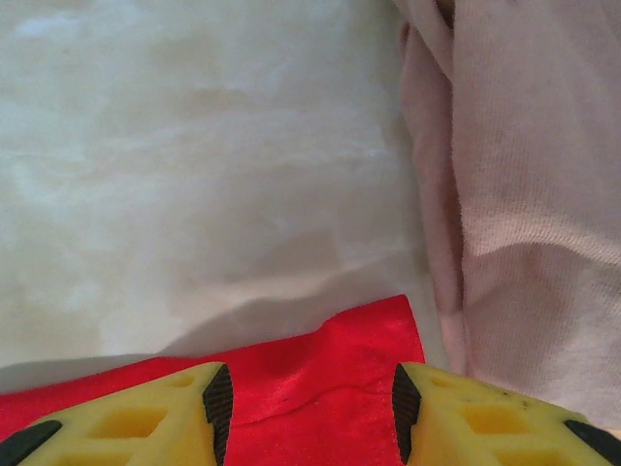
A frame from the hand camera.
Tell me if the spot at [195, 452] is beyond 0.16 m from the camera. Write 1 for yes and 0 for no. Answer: 0
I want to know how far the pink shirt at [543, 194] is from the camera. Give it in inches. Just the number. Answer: 3.3
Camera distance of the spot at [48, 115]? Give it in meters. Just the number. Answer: 0.113
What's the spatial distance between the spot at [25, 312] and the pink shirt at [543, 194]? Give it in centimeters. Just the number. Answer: 15.0
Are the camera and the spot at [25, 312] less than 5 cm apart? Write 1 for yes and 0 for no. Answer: 0
